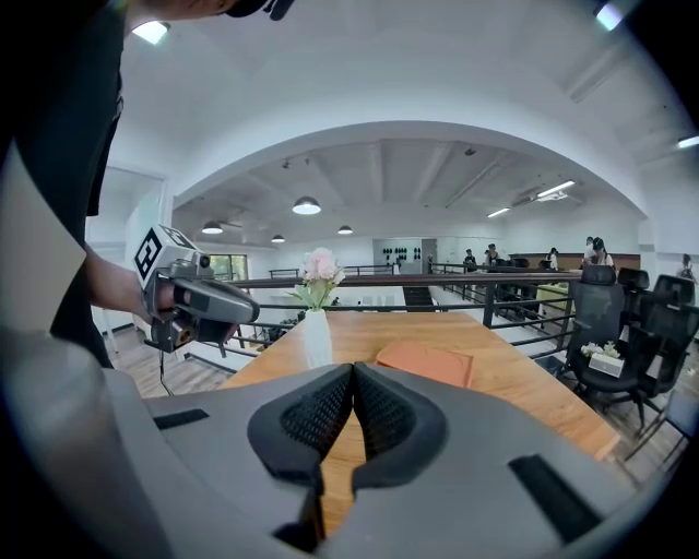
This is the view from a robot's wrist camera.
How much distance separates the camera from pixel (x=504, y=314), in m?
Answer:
2.528 m.
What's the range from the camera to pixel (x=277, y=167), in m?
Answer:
3.212 m.
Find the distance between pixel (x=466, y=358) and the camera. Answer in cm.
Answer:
38.8 cm.
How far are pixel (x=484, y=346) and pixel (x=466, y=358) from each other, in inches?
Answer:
11.0 in.
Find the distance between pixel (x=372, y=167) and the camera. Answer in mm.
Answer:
3826 mm.
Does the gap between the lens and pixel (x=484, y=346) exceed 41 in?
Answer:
No.
